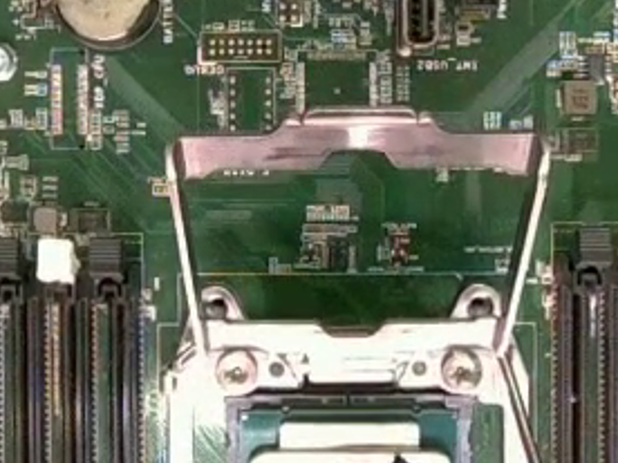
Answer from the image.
**What's the range from the camera to the cpu near (301,452)? Measure in cm. Answer in JSON.**
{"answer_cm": 18.6}

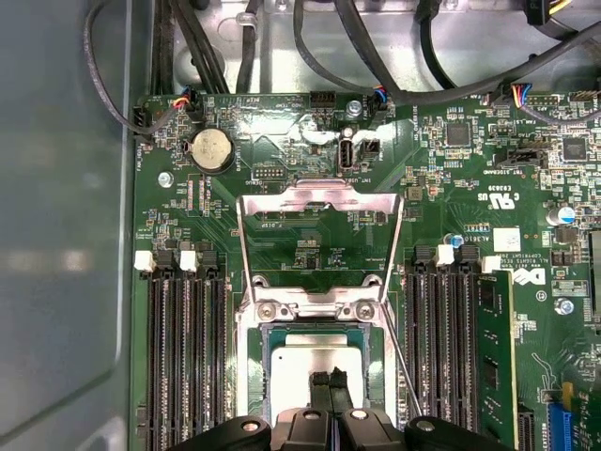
**What's the range from the camera to pixel (518,331)? Measure in cm. Answer in JSON.**
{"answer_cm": 17.9}

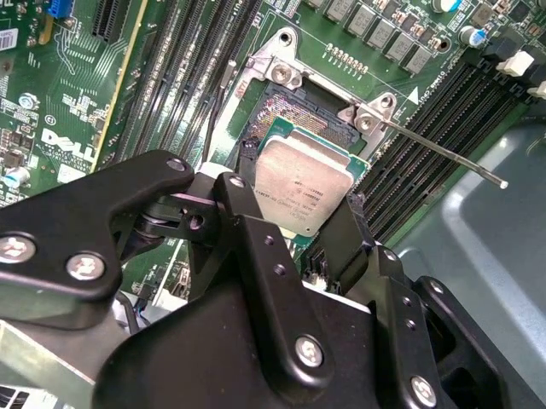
**What's the range from the camera to the cpu near (304,179)? Measure in cm. Answer in JSON.**
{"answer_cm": 14.6}

